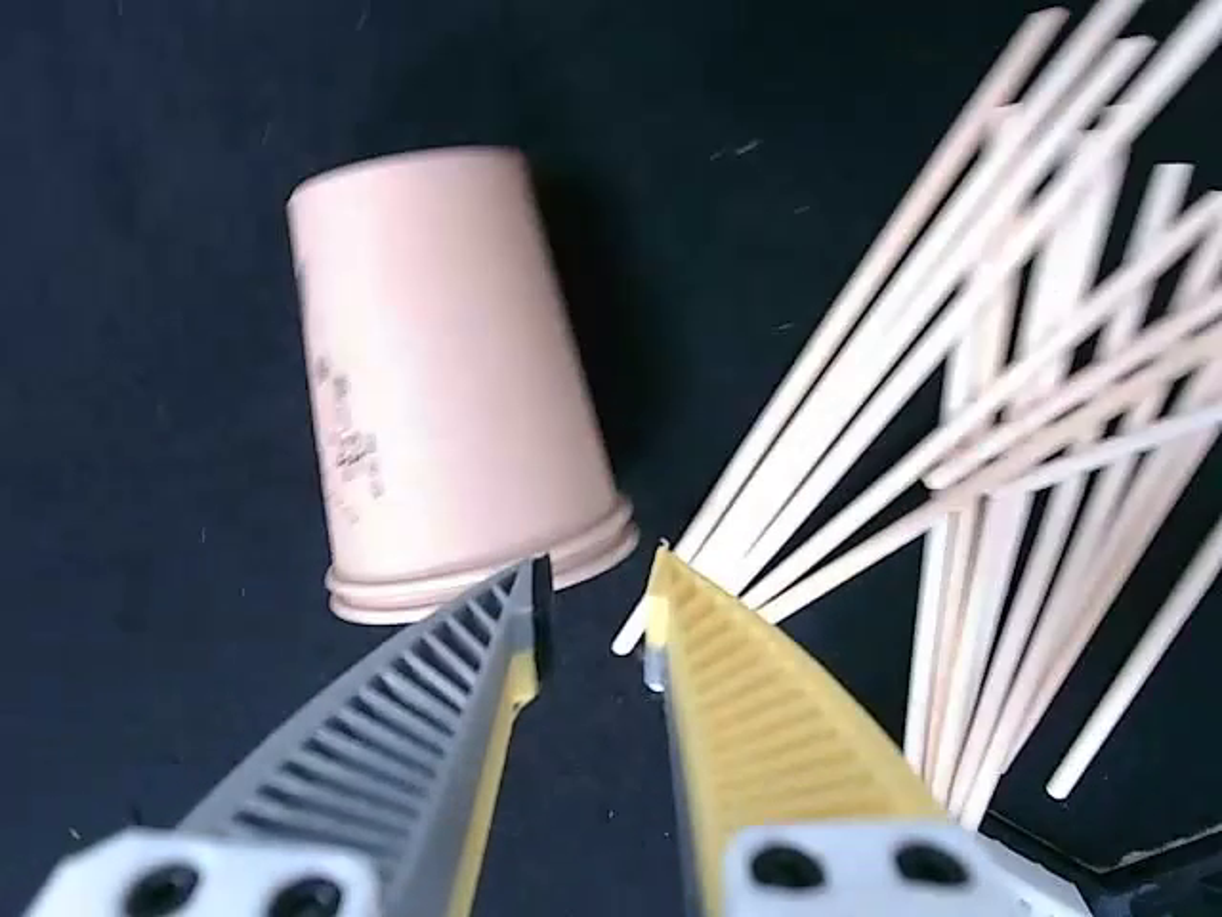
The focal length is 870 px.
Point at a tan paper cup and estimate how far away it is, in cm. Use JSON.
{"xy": [461, 444], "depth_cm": 18.0}
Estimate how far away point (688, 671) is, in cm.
10.1
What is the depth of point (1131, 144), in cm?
20.9
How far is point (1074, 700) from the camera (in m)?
0.254
